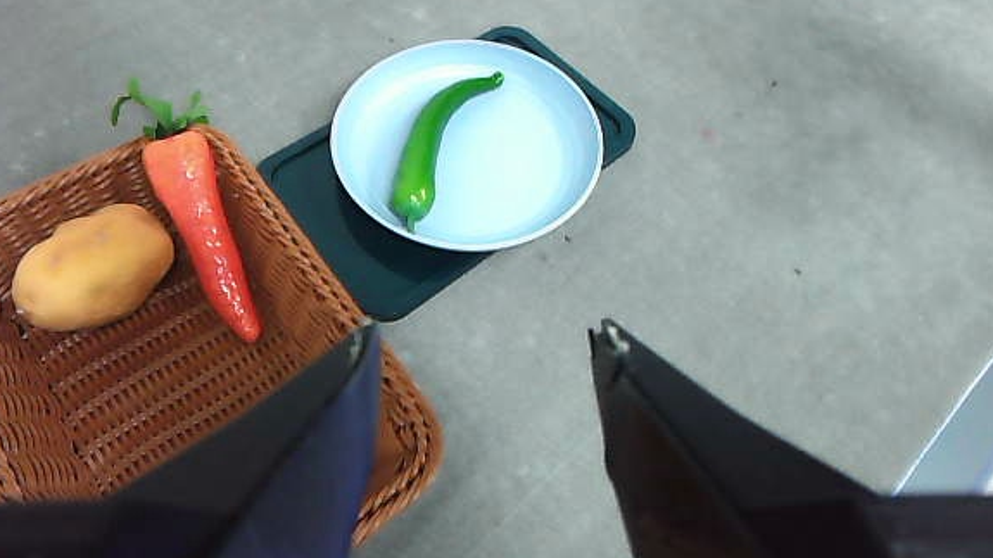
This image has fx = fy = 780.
**left or right to line up w/ the basket near (95, 396)? Tell me briefly.**
That's left.

**how much further forward from the gripper tips to the basket near (95, 396)
Give it in centimetres. Tell me briefly.**
Approximately 27.5 cm.

